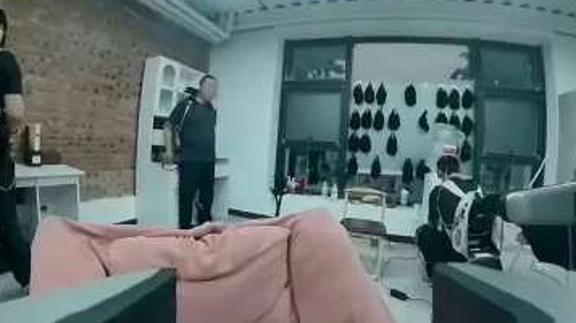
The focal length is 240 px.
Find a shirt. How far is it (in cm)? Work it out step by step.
Pixel: (194, 120)
Edges: (192, 97), (192, 162)
Size in the image = 162 - 97 = 65 px
True size ≈ 62.8 cm
Depth = focal length * true size / size in the image = 240 * 62.8 / 65 = 231.9 cm
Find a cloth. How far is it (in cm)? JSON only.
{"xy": [194, 173], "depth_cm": 230.6}
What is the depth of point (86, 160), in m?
1.862
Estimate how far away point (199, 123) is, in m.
2.255
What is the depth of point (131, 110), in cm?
232.6
